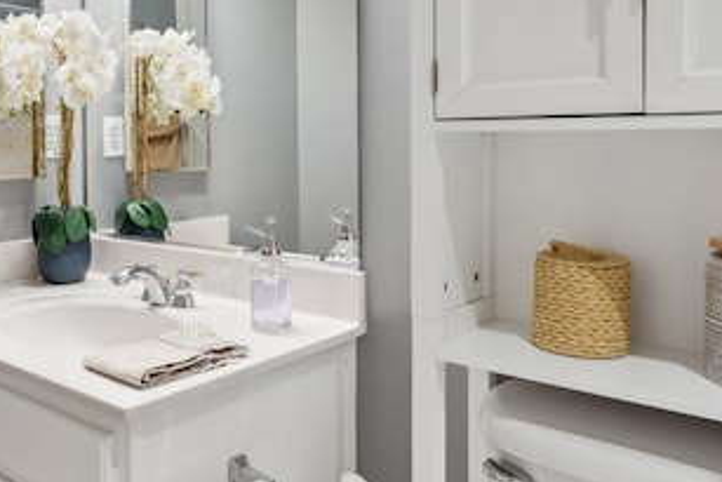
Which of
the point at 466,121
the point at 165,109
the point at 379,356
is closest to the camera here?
the point at 466,121

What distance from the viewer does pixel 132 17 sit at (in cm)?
177

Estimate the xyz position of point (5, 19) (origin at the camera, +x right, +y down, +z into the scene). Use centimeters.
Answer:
(-89, -55, 168)

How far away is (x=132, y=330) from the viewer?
1.53 meters

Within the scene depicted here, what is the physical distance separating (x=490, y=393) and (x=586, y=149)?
1.34 feet

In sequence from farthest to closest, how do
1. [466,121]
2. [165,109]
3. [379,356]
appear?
[165,109], [379,356], [466,121]

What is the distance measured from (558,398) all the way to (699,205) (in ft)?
1.14

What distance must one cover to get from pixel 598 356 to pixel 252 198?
32.1 inches

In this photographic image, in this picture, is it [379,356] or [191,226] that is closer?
[379,356]

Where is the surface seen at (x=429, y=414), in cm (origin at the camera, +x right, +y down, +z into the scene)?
(9, 25, 113)

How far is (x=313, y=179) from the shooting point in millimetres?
1475

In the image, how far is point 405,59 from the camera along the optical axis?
1331mm

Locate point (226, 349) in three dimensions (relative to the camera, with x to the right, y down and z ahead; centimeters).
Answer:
(-22, 17, 119)

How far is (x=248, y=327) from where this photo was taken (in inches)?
54.5

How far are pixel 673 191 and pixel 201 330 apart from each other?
31.1 inches

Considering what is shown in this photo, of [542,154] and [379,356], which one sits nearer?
[542,154]

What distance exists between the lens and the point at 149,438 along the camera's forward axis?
1045mm

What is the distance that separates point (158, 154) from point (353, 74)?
639 mm

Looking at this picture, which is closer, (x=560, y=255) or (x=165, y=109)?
(x=560, y=255)

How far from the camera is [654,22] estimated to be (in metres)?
0.85

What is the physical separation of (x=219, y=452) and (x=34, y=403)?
1.02ft

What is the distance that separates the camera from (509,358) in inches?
42.3

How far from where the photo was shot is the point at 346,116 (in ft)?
4.61
